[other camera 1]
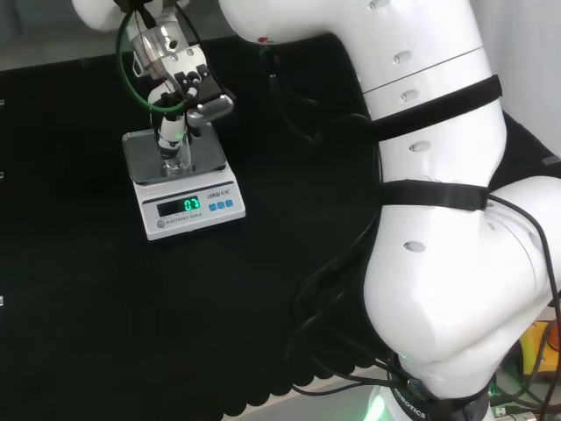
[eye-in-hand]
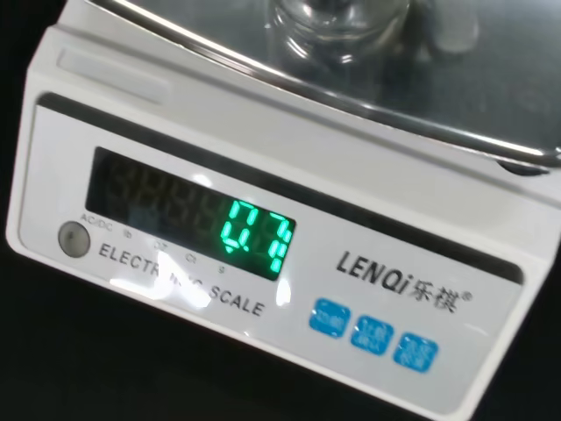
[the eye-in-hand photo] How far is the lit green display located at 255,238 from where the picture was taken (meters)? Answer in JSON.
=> {"result_m": 0.191}
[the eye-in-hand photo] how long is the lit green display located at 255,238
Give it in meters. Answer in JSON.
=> {"result_m": 0.076}
